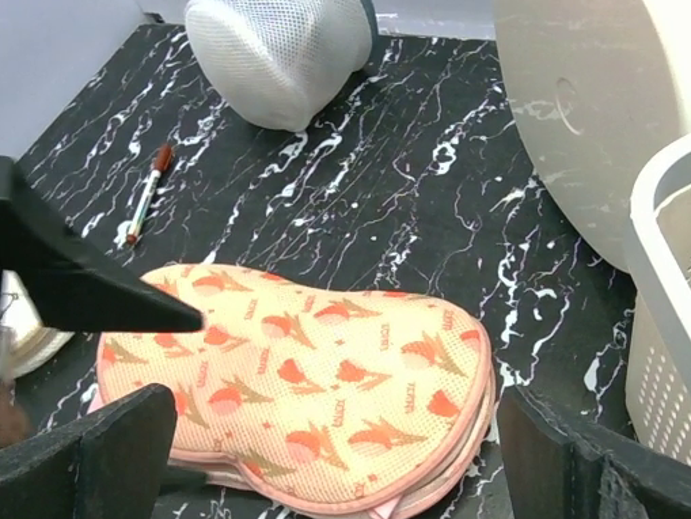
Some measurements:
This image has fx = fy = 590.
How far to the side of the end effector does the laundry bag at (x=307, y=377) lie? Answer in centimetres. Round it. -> Best guess: 3 centimetres left.
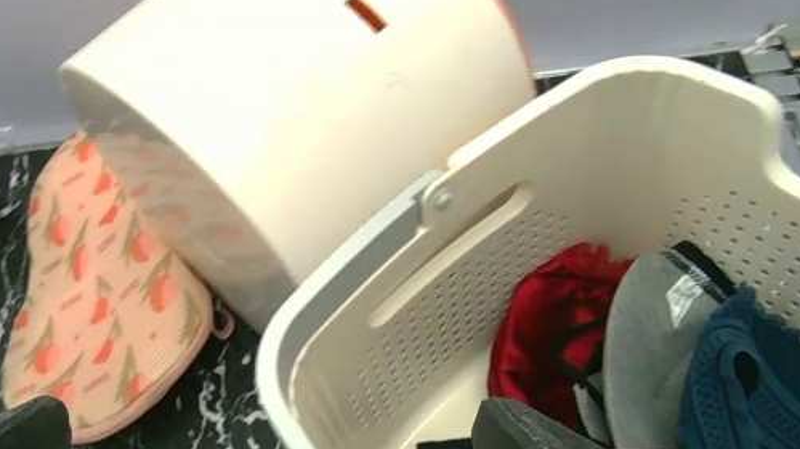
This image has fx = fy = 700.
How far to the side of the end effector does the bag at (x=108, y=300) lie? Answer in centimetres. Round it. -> Best guess: 14 centimetres left.
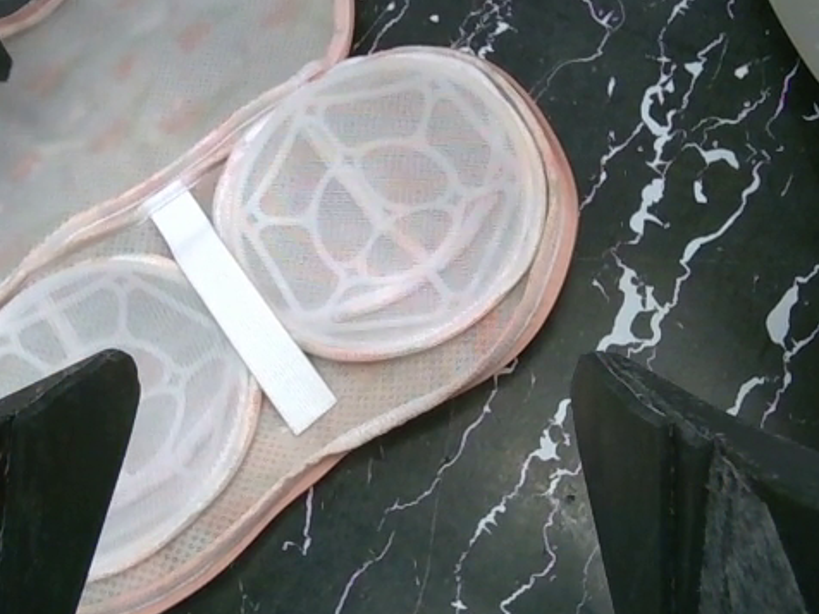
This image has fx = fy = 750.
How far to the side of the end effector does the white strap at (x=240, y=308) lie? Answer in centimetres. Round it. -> Best guess: 6 centimetres left.
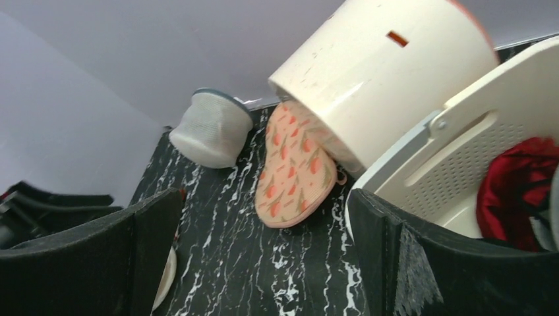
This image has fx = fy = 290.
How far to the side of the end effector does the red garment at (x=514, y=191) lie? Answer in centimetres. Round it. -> Best guess: 28 centimetres right.
